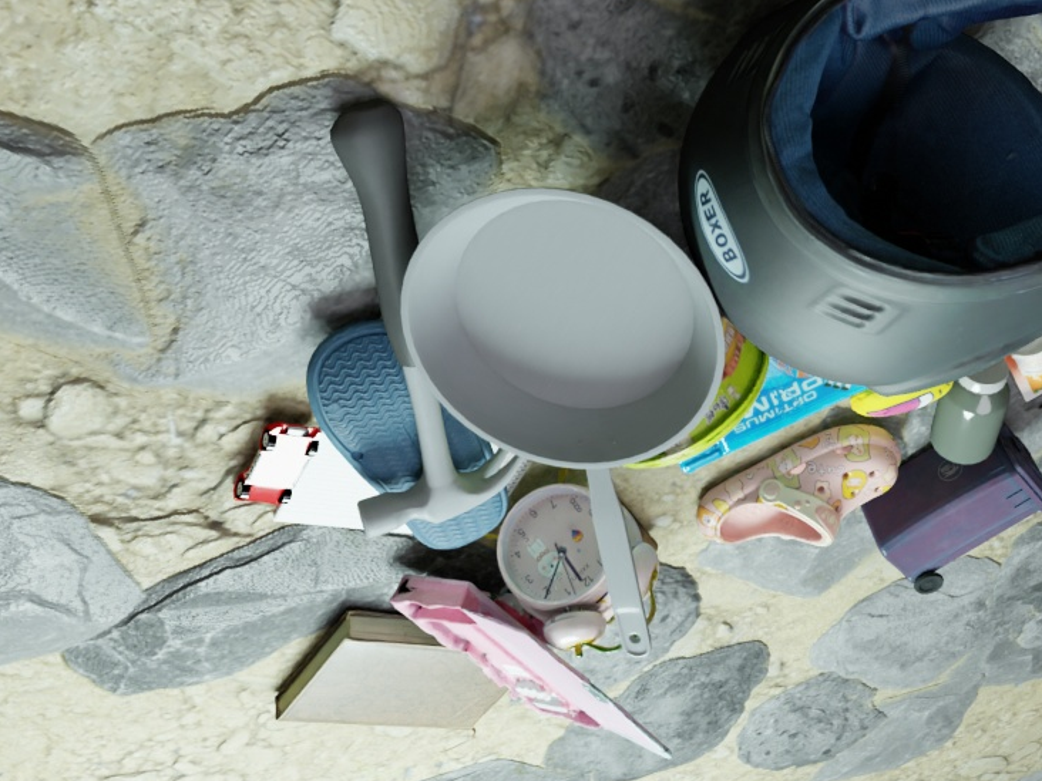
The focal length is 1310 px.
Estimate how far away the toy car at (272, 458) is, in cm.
95.6
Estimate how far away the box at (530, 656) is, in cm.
112.8
